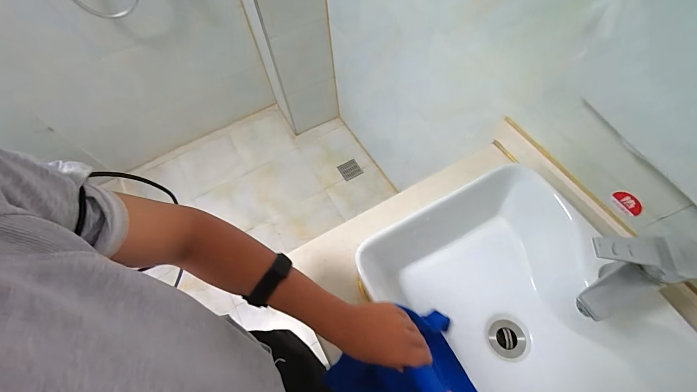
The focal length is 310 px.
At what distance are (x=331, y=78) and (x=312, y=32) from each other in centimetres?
23.3

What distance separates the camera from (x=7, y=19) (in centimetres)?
112.6

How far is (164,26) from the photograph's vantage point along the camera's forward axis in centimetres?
122.5

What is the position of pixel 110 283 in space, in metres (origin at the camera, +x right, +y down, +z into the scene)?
(-0.168, 0.062, 0.222)

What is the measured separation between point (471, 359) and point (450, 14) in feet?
3.327

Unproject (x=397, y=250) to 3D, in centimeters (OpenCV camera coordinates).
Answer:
(8.8, 9.8, 55.8)

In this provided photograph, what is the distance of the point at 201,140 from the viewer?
5.641ft

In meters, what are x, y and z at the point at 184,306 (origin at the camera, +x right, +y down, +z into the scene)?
(-0.158, 0.107, 0.302)

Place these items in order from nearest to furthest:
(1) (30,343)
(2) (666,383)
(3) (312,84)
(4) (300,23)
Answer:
(1) (30,343), (2) (666,383), (4) (300,23), (3) (312,84)

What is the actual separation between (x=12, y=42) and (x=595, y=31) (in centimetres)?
181.8

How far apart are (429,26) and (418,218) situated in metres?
0.824

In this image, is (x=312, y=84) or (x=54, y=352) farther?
(x=312, y=84)

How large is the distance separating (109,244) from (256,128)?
1.599 m

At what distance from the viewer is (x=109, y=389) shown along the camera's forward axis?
17.8cm

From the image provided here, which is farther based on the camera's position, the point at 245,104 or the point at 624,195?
the point at 245,104

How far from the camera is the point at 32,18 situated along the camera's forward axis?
1.122 metres

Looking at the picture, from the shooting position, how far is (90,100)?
1.419 m

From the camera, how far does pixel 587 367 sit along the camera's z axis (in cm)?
47.9

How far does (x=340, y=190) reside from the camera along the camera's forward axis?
157.1 centimetres

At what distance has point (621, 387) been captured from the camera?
1.487ft

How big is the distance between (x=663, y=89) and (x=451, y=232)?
0.342m

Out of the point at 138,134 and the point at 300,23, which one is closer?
the point at 300,23

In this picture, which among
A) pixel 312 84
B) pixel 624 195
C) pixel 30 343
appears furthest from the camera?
pixel 312 84
